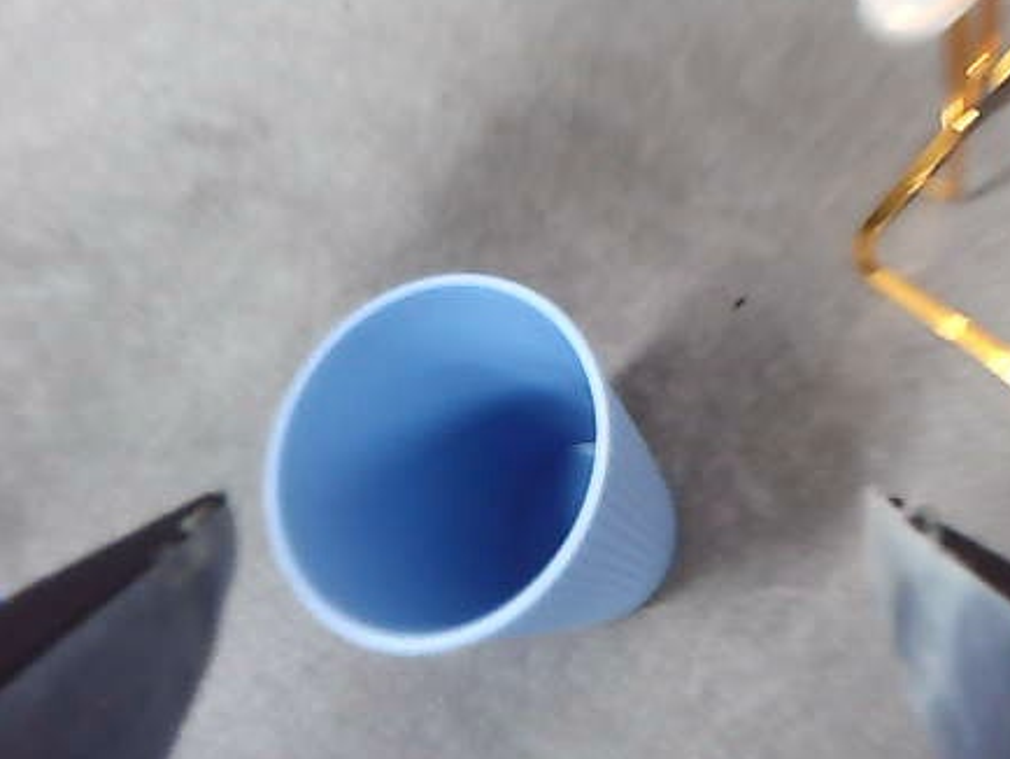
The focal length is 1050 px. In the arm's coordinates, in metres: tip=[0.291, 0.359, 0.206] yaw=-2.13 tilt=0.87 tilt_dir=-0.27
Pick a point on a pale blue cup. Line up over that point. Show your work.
Pale blue cup: pixel (468, 494)
Going straight down, the gripper lands at: (770, 686)
Offset right in the picture ≈ -0.079 m
Offset up in the picture ≈ 0.051 m
Picture right, in the arm's axes = (cos(yaw), sin(yaw)) = (cos(-2.13), sin(-2.13)) = (-0.531, -0.848)
Picture up, in the arm's axes = (-sin(yaw), cos(yaw)) = (0.848, -0.531)
Move = offset right * picture right + offset up * picture up = -0.079 * (-0.531, -0.848) + 0.051 * (0.848, -0.531) = (0.085, 0.040) m
Target = tip + move = (0.291, 0.359) + (0.085, 0.040) = (0.376, 0.399) m
Length of the move = sqrt(0.085^2 + 0.040^2) = 0.094 m
Lined up already (within 0.02 m)? 0.094 >= 0.02, so no
